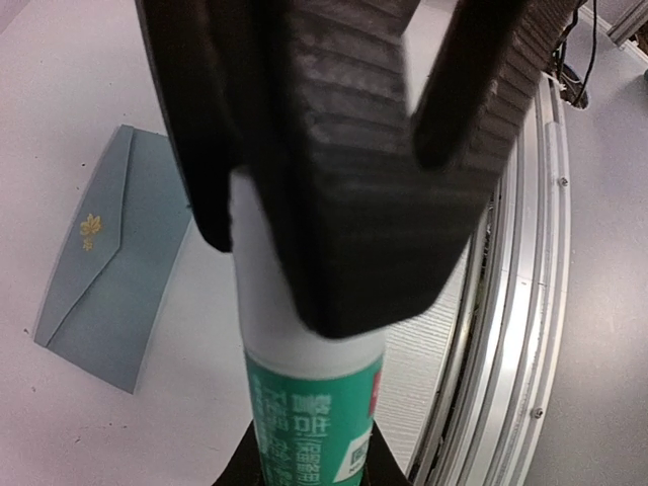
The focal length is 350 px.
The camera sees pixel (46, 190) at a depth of 26.7 centimetres.
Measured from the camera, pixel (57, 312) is 23.9 centimetres away.
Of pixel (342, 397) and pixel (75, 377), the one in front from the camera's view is pixel (342, 397).
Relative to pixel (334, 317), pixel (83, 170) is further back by 24.5 centimetres.
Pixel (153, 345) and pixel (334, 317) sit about 26.2 centimetres from each other.
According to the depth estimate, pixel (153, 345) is 24.4 centimetres from the camera.
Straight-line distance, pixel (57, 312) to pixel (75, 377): 5.9 centimetres.
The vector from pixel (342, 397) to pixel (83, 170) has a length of 33.3 centimetres.
